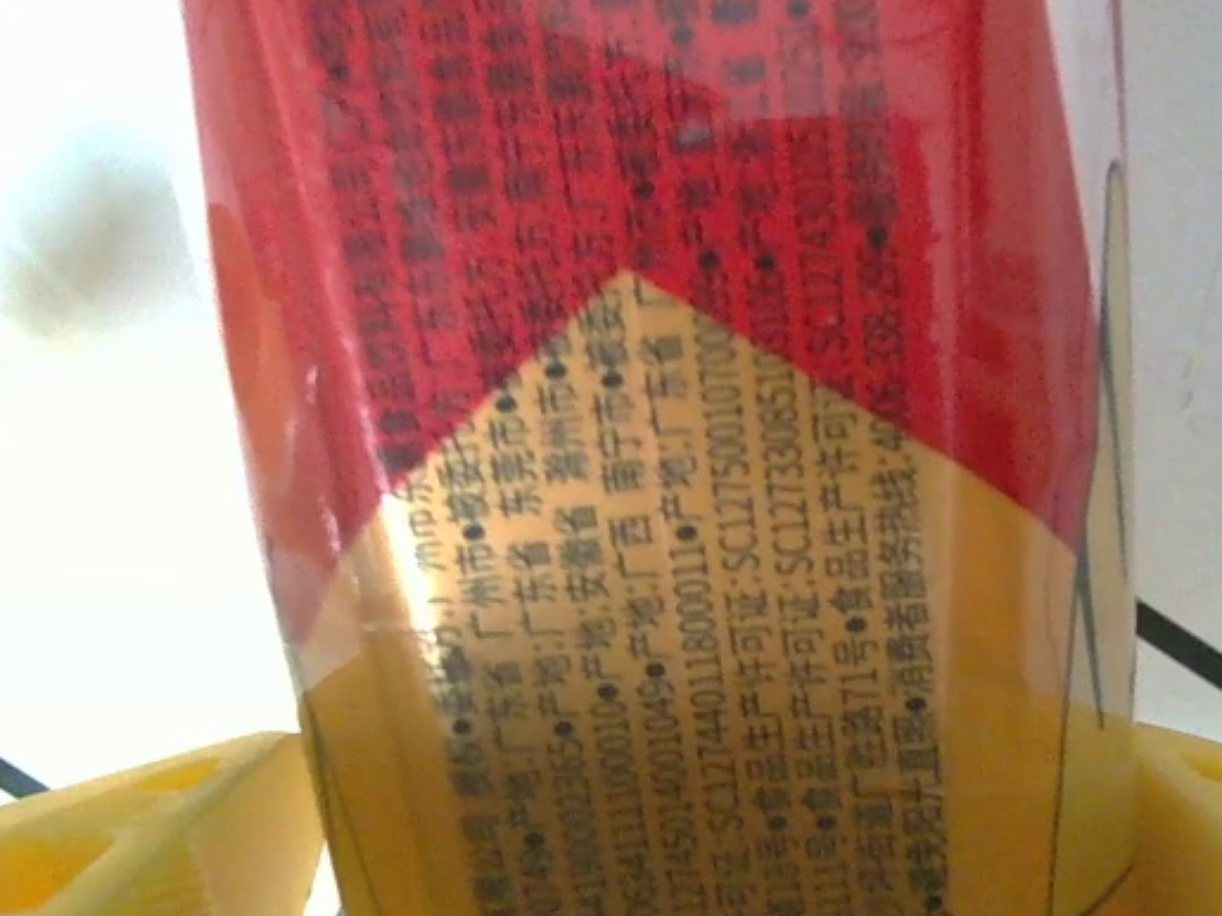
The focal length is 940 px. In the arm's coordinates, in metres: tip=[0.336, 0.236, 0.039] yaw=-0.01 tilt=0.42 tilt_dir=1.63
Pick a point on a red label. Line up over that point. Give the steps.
Red label: at (755, 79)
Where the gripper would land: (694, 778)
Offset right in the picture ≈ 0.005 m
Offset up in the picture ≈ 0.057 m
Picture right, in the arm's axes = (cos(yaw), sin(yaw)) = (cos(-0.01), sin(-0.01)) = (1.000, -0.010)
Picture up, in the arm's axes = (-sin(yaw), cos(yaw)) = (0.010, 1.000)
Move = offset right × picture right + offset up × picture up = 0.005 × (1.000, -0.010) + 0.057 × (0.010, 1.000) = (0.006, 0.057) m
New position = tip + move = (0.336, 0.236) + (0.006, 0.057) = (0.342, 0.293) m
Distance to move = √(0.006² + 0.057²) = 0.057 m
Lined up before moving (within 0.02 m)? 0.057 ≥ 0.02, so no
